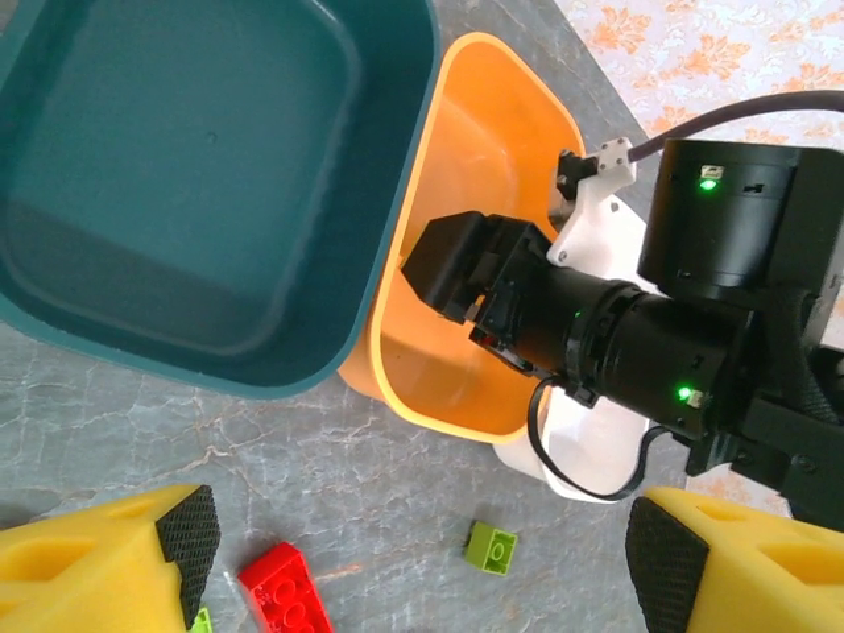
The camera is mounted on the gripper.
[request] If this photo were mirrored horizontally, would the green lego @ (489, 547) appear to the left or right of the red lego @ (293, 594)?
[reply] left
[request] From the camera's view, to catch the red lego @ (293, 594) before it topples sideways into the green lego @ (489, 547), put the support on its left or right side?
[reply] right
